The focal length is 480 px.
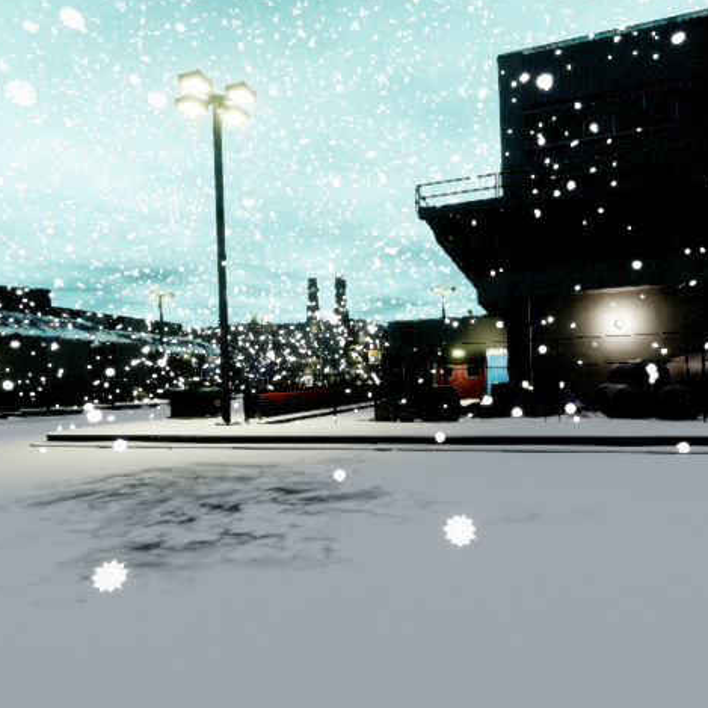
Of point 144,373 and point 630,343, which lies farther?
point 144,373

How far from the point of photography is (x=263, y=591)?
3.40m

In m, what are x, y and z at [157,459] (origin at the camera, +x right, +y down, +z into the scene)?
(-3.95, 2.20, 10.23)

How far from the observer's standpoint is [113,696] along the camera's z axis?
7.60ft

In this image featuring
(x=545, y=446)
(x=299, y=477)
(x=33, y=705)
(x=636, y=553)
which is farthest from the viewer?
(x=545, y=446)

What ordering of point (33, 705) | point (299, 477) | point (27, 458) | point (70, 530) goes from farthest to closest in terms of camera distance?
point (27, 458), point (299, 477), point (70, 530), point (33, 705)

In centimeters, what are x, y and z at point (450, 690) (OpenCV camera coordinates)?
(45, 156, 211)

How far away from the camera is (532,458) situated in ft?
26.8

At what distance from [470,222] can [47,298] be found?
140ft

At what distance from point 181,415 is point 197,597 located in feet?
52.4

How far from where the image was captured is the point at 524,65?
2066cm

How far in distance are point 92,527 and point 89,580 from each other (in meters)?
1.71

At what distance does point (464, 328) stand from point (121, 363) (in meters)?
23.2

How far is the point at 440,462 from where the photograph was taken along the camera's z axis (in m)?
8.20

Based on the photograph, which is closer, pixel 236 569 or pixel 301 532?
pixel 236 569

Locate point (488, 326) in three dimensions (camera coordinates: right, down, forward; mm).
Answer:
(8183, -1575, 28494)

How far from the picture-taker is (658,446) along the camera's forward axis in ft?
27.4

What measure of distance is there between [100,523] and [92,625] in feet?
8.74

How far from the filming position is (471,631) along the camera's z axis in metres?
2.62

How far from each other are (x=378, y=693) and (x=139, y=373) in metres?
37.0

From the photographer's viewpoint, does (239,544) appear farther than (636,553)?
Yes

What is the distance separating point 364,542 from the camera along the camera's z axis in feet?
14.0

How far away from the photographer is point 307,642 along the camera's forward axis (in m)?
2.67
